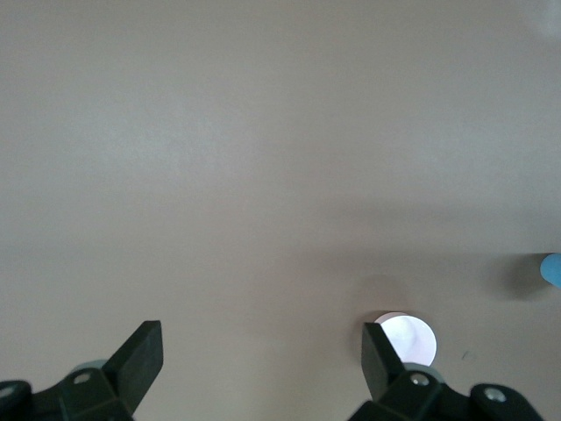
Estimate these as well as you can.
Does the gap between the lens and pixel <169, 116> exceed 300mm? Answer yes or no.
yes
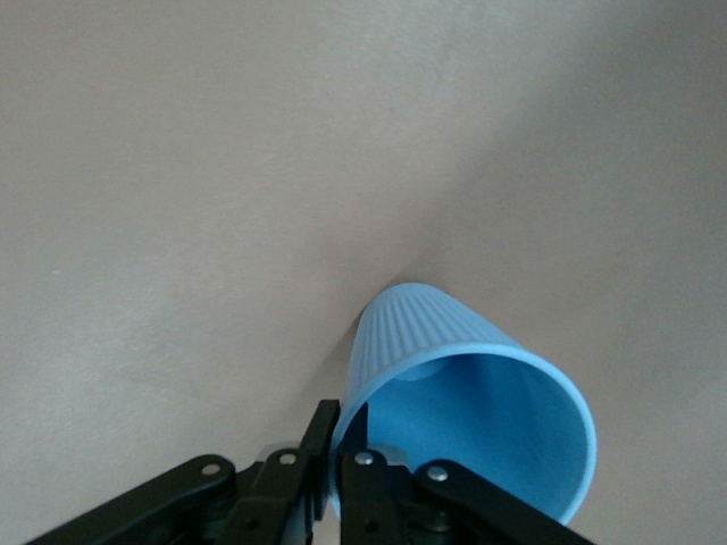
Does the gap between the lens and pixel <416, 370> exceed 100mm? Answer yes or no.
yes
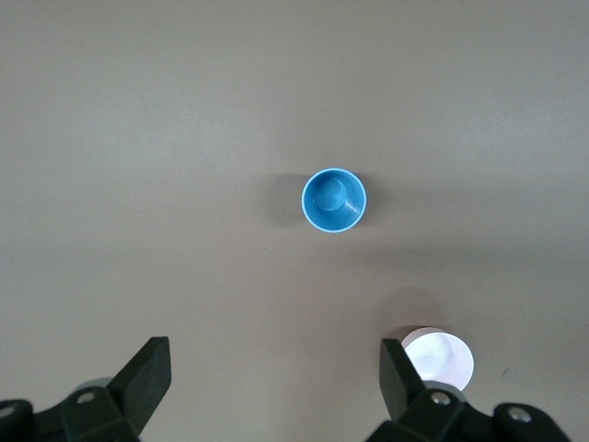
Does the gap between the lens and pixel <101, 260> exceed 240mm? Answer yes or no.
yes
